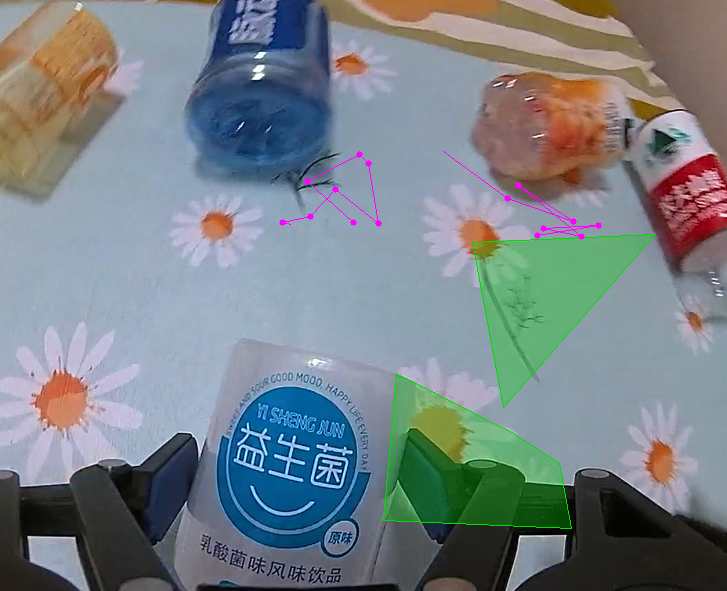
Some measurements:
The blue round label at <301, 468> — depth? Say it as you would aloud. Eleven centimetres.
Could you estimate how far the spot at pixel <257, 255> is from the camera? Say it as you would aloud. Twenty-two centimetres.
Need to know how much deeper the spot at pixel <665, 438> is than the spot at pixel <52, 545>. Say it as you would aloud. Nine centimetres.
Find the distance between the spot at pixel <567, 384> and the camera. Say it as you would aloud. Twenty-three centimetres.
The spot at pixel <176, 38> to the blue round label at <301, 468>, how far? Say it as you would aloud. Twenty-seven centimetres.
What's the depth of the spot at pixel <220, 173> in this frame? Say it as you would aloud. Twenty-three centimetres.
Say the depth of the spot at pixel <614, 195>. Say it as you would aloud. Thirty centimetres.
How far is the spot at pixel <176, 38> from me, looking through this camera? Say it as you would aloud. Twenty-seven centimetres.
